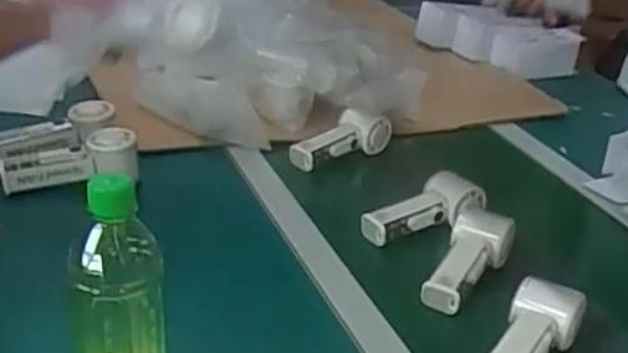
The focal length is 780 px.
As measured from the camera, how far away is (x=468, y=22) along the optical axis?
1.466 m

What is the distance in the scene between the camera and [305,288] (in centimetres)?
80.8

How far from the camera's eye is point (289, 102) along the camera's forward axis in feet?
3.782

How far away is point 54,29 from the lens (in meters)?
0.864

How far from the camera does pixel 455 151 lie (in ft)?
4.162

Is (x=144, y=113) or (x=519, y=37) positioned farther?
(x=519, y=37)

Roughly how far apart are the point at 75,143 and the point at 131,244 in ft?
1.339

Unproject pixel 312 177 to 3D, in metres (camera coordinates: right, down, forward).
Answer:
(-0.001, 0.001, 1.080)

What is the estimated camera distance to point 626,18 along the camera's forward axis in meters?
2.495

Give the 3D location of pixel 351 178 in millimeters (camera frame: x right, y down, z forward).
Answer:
(54, 3, 1117)

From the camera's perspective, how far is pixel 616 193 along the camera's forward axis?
1058 millimetres

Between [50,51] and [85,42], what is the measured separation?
59 mm

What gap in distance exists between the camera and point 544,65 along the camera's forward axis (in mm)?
1488

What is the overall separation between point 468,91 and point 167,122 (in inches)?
25.60

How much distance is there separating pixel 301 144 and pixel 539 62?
0.642 m

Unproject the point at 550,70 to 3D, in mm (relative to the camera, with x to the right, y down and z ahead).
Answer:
(458, -206, 1497)

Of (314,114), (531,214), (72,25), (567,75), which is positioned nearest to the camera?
(72,25)

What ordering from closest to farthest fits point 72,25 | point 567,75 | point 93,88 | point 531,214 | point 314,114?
point 72,25 → point 93,88 → point 314,114 → point 531,214 → point 567,75

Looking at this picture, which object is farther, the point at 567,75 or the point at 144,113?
the point at 567,75

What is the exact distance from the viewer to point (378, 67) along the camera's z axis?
1.175 metres

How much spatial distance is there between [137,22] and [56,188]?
0.727ft

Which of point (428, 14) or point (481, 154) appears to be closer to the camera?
point (481, 154)

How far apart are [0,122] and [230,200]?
1.151 feet
